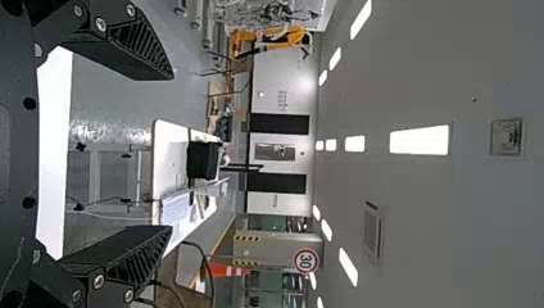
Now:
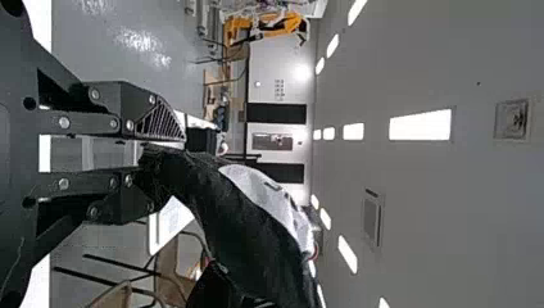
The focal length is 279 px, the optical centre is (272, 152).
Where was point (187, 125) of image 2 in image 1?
[191, 138]
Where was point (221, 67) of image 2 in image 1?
[225, 79]
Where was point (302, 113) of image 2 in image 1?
[305, 124]
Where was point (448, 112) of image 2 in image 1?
[446, 127]
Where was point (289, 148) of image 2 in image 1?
[291, 158]
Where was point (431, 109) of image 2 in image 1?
[430, 124]
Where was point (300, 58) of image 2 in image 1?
[303, 69]
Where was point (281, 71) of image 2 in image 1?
[284, 82]
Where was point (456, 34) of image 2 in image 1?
[453, 51]
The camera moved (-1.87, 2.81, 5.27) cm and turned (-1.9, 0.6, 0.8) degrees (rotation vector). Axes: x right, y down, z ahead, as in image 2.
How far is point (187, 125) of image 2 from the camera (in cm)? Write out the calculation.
Match in image 1: (191, 138)
Lens distortion: small
Without the rotation = (191, 138) rotated by (1.9, -0.6, -0.8) degrees = (187, 130)
Parallax in y = 130 − 125 = 5 px, too small to triangulate
Depth ≈ 150.5 cm
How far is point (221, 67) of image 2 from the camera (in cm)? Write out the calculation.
Match in image 1: (225, 79)
Lens distortion: small
Without the rotation = (225, 79) rotated by (1.9, -0.6, -0.8) degrees = (220, 70)
Parallax in y = 70 − 67 = 3 px, too small to triangulate
Depth ≈ 539.6 cm
